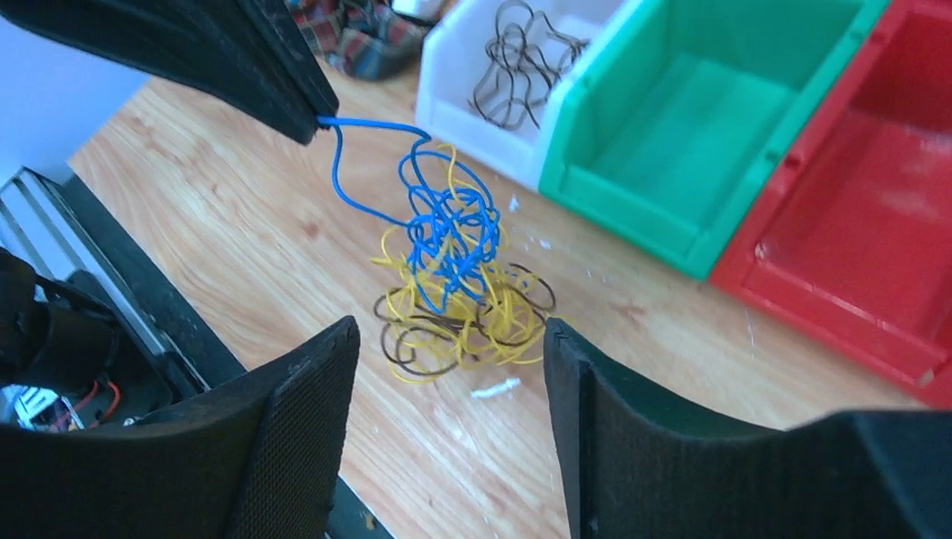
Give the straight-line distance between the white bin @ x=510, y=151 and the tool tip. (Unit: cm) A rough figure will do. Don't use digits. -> twenty-one centimetres
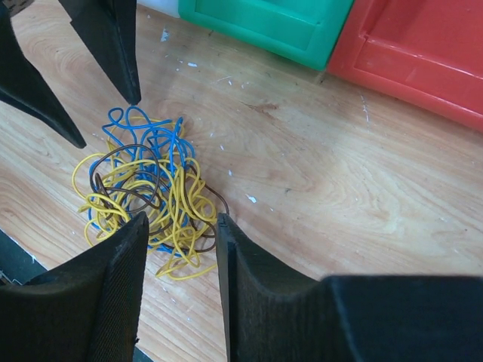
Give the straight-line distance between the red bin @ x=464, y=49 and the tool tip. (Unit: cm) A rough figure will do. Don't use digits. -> twenty-three centimetres
